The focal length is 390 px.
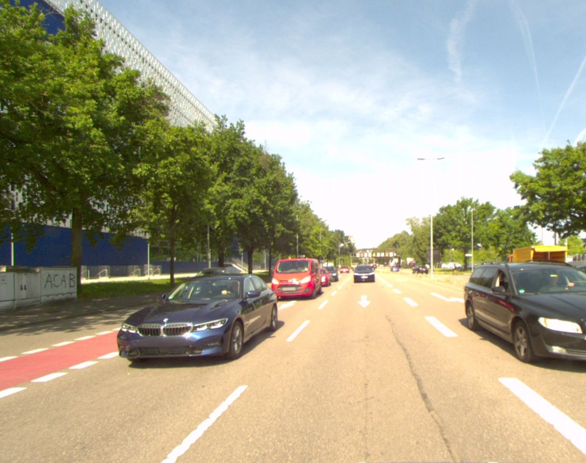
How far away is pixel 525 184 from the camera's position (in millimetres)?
28635

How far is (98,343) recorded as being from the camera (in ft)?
32.9

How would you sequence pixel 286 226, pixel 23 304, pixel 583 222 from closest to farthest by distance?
pixel 23 304 < pixel 583 222 < pixel 286 226

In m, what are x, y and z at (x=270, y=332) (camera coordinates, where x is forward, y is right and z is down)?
(9.33, -0.46, 2.43)

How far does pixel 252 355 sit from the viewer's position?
753 centimetres

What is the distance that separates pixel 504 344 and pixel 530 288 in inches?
80.4

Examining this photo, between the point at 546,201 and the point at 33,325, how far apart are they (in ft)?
101

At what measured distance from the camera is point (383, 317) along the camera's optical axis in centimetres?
1152

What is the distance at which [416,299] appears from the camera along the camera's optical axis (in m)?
16.0

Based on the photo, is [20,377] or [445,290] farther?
[445,290]

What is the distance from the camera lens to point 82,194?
21.4 m

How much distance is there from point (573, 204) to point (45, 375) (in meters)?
31.1

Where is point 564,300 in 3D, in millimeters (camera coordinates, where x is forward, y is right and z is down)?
(5543, 4401, 1097)

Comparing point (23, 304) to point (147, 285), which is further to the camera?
point (147, 285)

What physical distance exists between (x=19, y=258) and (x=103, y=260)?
10.0 meters

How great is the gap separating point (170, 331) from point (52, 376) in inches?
94.7

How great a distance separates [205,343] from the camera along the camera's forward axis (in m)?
6.11

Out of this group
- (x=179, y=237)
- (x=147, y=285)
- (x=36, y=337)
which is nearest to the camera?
(x=36, y=337)

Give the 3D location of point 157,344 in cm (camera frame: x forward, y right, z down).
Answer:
(615, -195, 172)

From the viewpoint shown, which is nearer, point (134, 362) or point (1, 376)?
point (134, 362)

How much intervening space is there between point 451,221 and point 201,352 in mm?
65752

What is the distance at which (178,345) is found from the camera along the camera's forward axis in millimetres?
6202

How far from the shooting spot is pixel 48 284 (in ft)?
60.8
